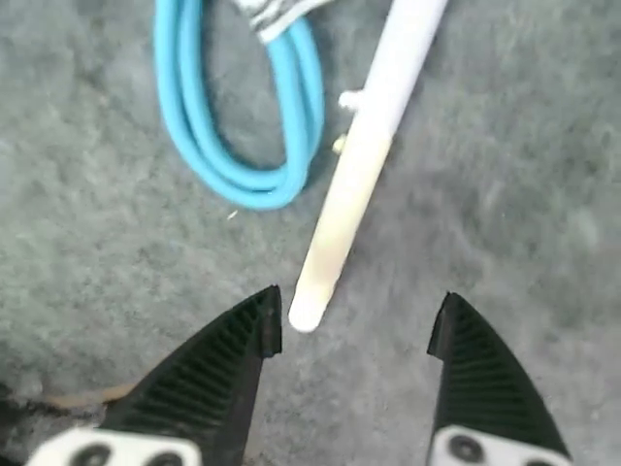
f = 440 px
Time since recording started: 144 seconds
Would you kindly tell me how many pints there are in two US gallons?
16 US pints

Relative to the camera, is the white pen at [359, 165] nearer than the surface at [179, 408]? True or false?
False.

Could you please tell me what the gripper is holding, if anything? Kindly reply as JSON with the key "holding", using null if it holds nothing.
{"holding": null}

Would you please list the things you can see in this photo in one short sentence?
I can see a looped blue cable, a slim white and cream stick-like object, two dark gripper fingers and a mottled grey surface.

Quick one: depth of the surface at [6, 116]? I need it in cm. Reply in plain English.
In this image, the depth of the surface at [6, 116] is roughly 12.9 cm.

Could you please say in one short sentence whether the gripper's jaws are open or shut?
The gripper's jaws are open, with a gap between them.

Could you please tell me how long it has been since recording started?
144 seconds

